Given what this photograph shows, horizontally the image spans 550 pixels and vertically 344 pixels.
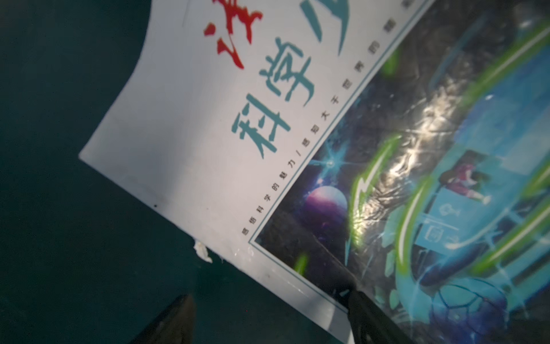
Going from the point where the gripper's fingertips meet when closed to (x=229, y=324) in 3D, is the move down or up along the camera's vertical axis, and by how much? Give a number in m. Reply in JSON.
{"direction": "down", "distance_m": 0.020}

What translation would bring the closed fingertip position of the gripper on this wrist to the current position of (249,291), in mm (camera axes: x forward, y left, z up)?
(0, 12, -2)

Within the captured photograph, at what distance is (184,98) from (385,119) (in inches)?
3.41

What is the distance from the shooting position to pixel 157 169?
8.9 cm

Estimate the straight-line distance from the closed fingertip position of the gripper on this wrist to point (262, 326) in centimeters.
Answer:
2.1

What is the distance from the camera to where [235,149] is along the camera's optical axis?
8.6 centimetres

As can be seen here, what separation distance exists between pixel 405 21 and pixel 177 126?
10.1 cm

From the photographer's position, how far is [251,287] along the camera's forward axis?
9.5 centimetres

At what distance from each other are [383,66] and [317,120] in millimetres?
32

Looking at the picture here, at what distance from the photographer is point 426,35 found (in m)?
0.075

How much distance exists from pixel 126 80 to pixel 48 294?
11.0cm

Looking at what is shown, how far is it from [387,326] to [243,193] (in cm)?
7.1

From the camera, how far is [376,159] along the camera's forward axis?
0.277 ft

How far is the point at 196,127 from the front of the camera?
0.279 feet

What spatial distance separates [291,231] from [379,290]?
0.052m

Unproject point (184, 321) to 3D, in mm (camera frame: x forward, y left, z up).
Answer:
(80, 37, -56)

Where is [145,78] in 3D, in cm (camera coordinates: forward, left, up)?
(8.5, 5.6, 4.1)

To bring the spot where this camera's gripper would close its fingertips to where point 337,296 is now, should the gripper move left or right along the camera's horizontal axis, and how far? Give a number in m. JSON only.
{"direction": "right", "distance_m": 0.032}

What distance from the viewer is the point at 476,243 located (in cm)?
9.0

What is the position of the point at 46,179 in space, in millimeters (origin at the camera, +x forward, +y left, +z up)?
(92, 108, -1)

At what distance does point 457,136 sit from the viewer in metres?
0.080

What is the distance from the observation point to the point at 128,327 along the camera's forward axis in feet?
0.329
